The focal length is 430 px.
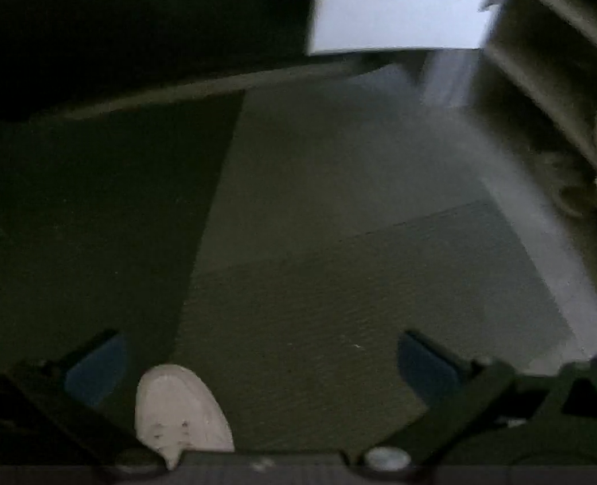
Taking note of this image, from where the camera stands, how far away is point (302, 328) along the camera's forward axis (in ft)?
1.78

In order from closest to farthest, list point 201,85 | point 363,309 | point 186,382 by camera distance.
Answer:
1. point 186,382
2. point 363,309
3. point 201,85

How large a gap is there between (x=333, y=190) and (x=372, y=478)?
2.072 ft

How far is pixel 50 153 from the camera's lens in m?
0.63

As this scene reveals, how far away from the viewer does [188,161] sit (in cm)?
65.8

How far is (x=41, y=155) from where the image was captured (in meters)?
0.62

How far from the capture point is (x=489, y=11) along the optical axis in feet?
2.27

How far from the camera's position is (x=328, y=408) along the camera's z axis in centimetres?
49.1

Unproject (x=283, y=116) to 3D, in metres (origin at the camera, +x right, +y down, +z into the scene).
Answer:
(-0.026, -0.226, 0.753)

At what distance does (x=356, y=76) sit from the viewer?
861mm

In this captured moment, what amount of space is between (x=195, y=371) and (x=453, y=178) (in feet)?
1.79

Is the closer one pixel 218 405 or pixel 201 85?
pixel 218 405

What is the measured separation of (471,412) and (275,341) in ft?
1.52

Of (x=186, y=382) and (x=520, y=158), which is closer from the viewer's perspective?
(x=186, y=382)

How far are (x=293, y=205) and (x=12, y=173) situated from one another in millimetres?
471

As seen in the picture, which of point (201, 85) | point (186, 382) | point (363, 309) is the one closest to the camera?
point (186, 382)

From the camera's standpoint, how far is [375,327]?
1.840 ft

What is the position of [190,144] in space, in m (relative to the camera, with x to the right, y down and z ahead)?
(-0.176, -0.162, 0.680)

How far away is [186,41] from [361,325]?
581 mm

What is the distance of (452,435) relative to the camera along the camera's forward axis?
0.07m

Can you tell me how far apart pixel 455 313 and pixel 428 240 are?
0.12 meters

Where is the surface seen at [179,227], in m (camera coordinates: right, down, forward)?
(-0.167, -0.022, 0.590)

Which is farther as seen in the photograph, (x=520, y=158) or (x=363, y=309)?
(x=520, y=158)
